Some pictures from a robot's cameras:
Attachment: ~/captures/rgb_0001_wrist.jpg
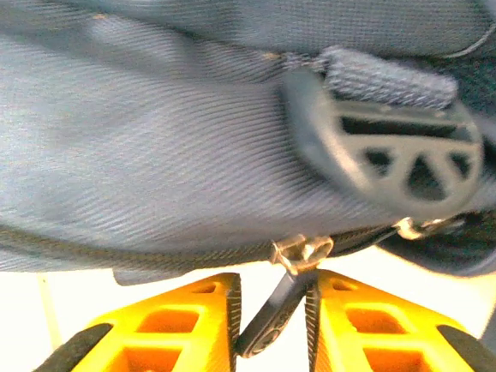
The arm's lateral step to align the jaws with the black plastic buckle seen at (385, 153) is 0.02 m to the right.
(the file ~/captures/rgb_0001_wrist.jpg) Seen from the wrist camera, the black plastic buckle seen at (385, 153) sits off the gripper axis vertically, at 0.05 m up.
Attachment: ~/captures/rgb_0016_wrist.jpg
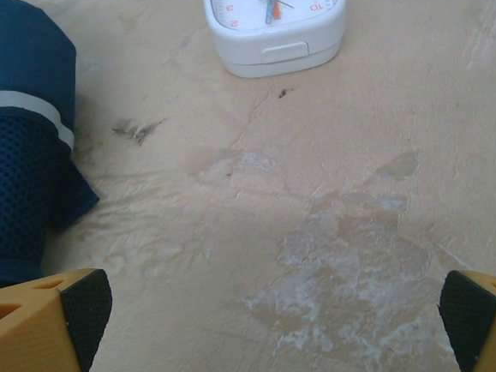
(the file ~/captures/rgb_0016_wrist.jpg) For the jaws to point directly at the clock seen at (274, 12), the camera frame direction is up.
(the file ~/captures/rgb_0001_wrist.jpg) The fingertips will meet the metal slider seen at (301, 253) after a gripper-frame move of 0.01 m to the right, 0.02 m up and 0.01 m back.
